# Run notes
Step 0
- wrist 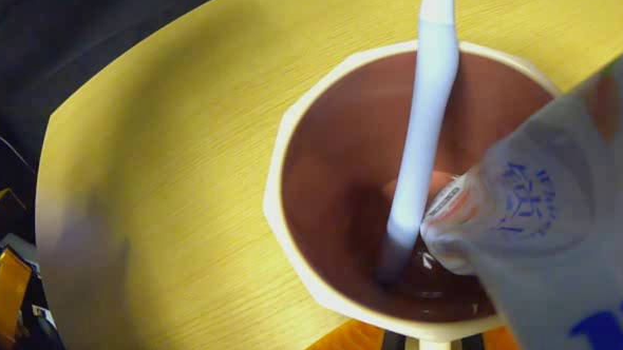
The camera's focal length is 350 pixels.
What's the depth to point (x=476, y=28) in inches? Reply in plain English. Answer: The z-distance from the camera to point (x=476, y=28) is 9.3 inches.
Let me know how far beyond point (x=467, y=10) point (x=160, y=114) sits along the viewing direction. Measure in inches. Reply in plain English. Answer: Relative to point (x=467, y=10), point (x=160, y=114) is further back by 3.3 inches.
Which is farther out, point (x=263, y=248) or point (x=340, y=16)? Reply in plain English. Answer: Between point (x=263, y=248) and point (x=340, y=16), the more distant from the lens is point (x=340, y=16).
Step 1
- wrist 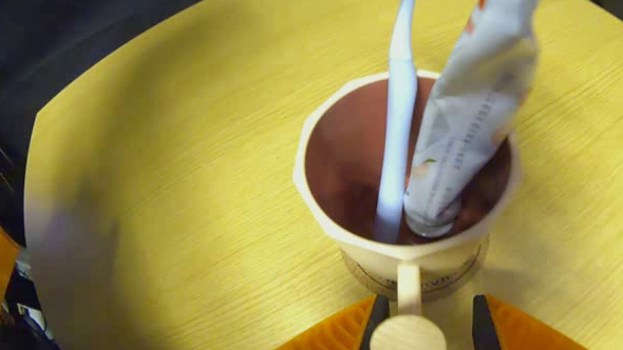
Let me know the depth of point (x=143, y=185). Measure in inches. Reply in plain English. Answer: As far as I can tell, point (x=143, y=185) is 11.6 inches from the camera.
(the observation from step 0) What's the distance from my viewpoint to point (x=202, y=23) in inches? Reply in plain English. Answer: The camera is separated from point (x=202, y=23) by 16.2 inches.
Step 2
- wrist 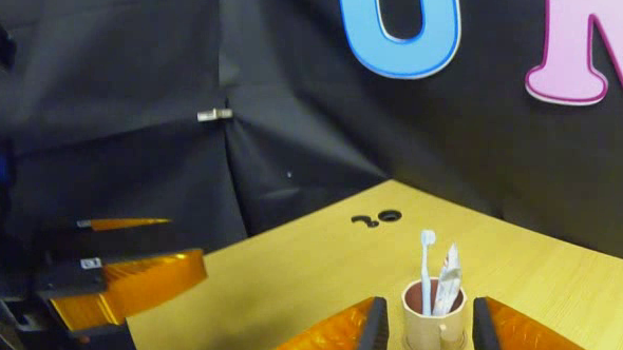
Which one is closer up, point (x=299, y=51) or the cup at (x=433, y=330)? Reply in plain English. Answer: Out of point (x=299, y=51) and the cup at (x=433, y=330), closest to the camera is the cup at (x=433, y=330).
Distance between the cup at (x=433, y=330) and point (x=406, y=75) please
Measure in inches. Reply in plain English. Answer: The distance separating the cup at (x=433, y=330) and point (x=406, y=75) is roughly 19.1 inches.
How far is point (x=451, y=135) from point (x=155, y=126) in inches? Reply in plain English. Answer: Taking depth into account, point (x=451, y=135) and point (x=155, y=126) are 35.0 inches apart.
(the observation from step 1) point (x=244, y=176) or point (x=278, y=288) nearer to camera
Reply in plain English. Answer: Weighing point (x=244, y=176) against point (x=278, y=288) for camera distance, the nearer is point (x=278, y=288).
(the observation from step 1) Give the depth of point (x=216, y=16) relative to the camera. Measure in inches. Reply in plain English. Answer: The distance from the camera to point (x=216, y=16) is 16.1 inches.
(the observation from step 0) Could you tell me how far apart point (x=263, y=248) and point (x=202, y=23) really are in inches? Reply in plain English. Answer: Point (x=263, y=248) and point (x=202, y=23) are 14.4 inches apart.
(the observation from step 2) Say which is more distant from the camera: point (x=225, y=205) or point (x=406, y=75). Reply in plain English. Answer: Between point (x=225, y=205) and point (x=406, y=75), the more distant from the lens is point (x=225, y=205).
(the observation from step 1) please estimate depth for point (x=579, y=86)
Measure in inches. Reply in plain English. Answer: The distance between the lens and point (x=579, y=86) is 8.0 inches.
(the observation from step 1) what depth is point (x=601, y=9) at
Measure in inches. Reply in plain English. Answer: Point (x=601, y=9) has a depth from the camera of 9.1 inches.
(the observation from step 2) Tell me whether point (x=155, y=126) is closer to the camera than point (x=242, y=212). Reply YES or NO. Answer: YES
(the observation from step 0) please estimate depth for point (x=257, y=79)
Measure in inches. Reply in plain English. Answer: The distance between the lens and point (x=257, y=79) is 11.7 inches.
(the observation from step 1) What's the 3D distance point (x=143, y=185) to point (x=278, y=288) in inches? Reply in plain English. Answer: Going straight from point (x=143, y=185) to point (x=278, y=288) covers 6.9 inches.
